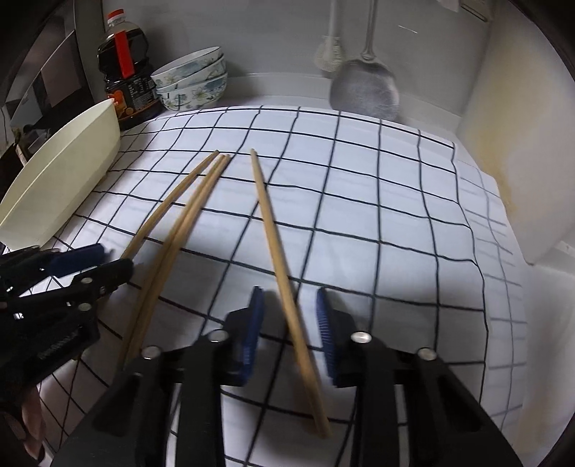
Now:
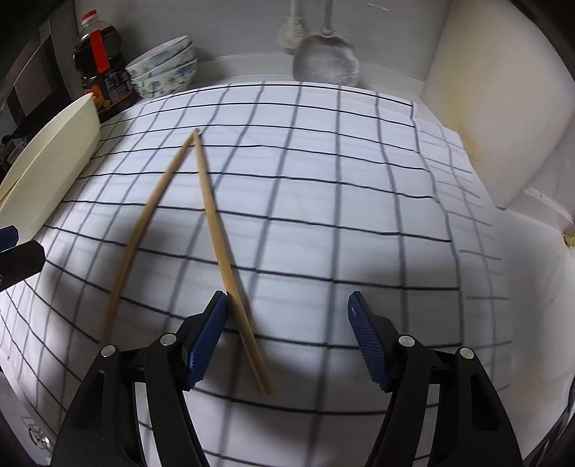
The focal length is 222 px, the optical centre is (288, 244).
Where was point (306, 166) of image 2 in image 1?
[343, 217]
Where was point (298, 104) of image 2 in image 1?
[336, 138]
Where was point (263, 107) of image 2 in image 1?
[297, 138]
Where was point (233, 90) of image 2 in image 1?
[265, 114]
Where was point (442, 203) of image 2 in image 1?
[478, 265]
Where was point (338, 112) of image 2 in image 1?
[378, 151]
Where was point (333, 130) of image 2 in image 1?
[373, 173]
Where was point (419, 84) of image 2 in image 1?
[456, 119]
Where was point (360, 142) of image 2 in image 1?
[400, 189]
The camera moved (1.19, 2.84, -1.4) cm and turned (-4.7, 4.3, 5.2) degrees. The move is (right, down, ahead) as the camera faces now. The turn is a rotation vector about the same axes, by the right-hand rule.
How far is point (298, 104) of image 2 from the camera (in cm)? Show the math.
In image 1: (336, 138)
Lens distortion: too large to triangulate
Depth by eye ~ 21.3 cm
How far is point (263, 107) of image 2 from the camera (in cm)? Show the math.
In image 1: (297, 138)
Lens distortion: too large to triangulate
Depth by eye ~ 21.3 cm
